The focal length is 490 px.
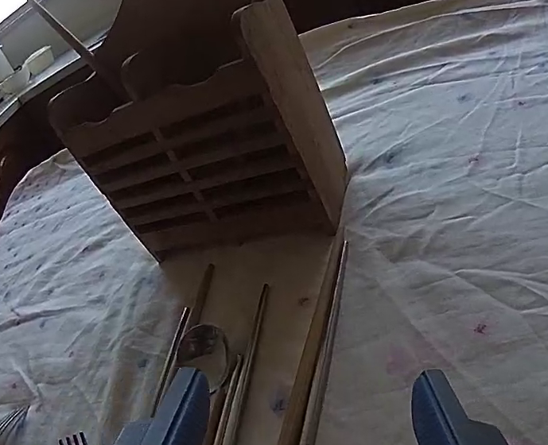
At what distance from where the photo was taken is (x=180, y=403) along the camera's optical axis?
3.97 inches

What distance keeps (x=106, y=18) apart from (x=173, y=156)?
1741 millimetres

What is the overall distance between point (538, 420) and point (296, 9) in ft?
3.851

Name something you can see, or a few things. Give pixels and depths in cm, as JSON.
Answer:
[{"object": "holder", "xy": [210, 151], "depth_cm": 26.8}]

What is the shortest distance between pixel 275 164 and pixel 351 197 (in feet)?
0.207

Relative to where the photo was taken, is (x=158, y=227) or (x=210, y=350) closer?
(x=210, y=350)

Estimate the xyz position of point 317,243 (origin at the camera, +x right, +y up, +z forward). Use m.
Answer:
(0.025, -0.012, 0.285)

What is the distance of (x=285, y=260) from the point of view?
0.286 meters

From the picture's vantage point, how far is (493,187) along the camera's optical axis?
0.829ft

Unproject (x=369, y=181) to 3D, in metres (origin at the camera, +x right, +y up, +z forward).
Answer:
(0.060, 0.026, 0.307)

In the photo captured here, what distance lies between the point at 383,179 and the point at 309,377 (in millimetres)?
141

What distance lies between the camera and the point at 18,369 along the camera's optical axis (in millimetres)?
322

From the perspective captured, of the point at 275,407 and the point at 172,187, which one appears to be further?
the point at 172,187

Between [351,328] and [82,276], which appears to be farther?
[82,276]

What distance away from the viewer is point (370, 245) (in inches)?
10.37

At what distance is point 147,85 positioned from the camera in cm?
25.6

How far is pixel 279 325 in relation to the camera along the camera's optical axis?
0.815 feet

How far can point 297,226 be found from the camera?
0.962 ft
